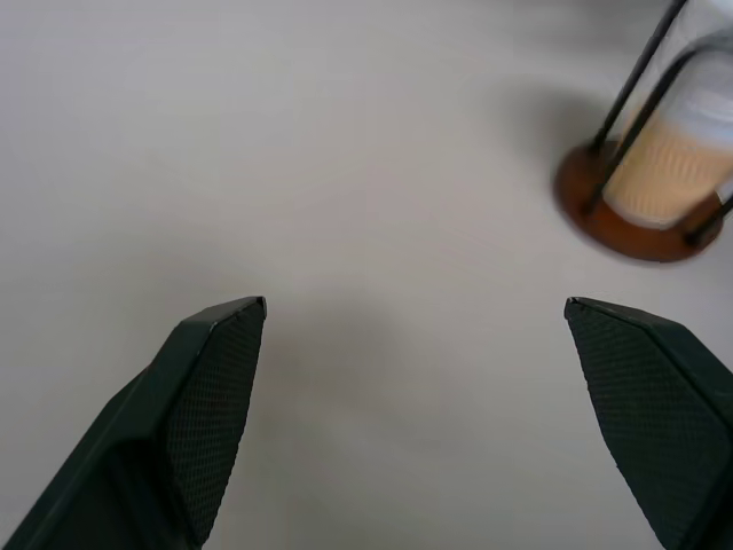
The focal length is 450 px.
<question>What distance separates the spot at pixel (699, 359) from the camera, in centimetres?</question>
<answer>6.8</answer>
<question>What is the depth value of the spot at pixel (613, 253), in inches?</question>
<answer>11.2</answer>
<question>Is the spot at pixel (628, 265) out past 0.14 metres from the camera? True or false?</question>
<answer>True.</answer>
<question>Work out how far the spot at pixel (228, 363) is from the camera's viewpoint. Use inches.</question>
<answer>3.2</answer>
